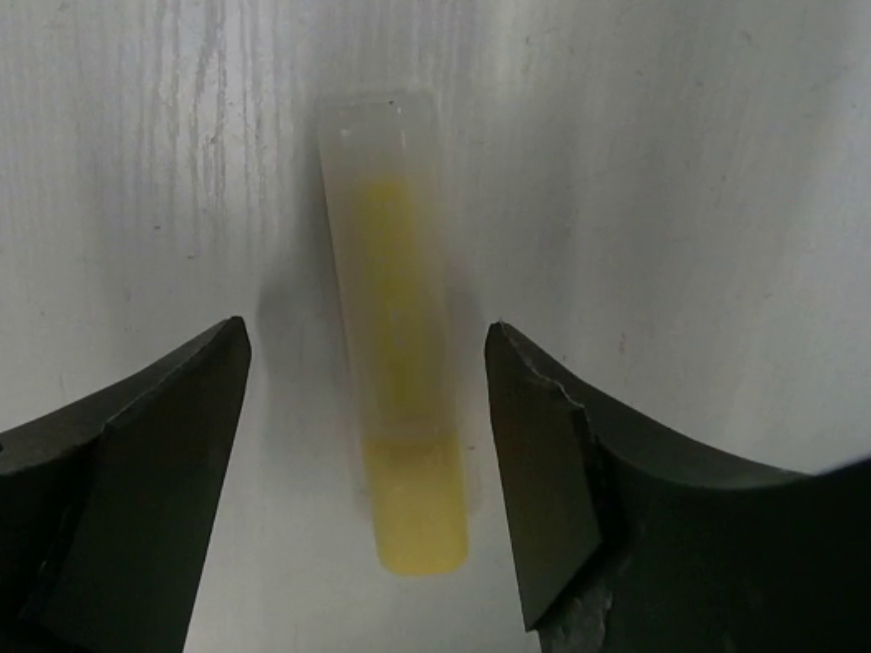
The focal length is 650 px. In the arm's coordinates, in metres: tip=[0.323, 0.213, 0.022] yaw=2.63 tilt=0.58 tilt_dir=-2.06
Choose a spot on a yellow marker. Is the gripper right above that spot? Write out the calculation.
Yellow marker: at (399, 353)
Where the gripper would land: (365, 337)
Error right in the image ≈ 0.008 m
Error up in the image ≈ -0.002 m
Image right, in the arm's axes = (cos(yaw), sin(yaw)) = (cos(2.63), sin(2.63)) = (-0.872, 0.490)
Image up, in the arm's axes = (-sin(yaw), cos(yaw)) = (-0.490, -0.872)
Move = error right × image right + error up × image up = 0.008 × (-0.872, 0.490) + (-0.002) × (-0.490, -0.872) = (-0.006, 0.006) m
New position = tip + move = (0.323, 0.213) + (-0.006, 0.006) = (0.317, 0.219) m
Distance to move = √((-0.006)² + 0.006²) = 0.008 m
Lined up (within 0.02 m)? 0.008 < 0.02, so yes
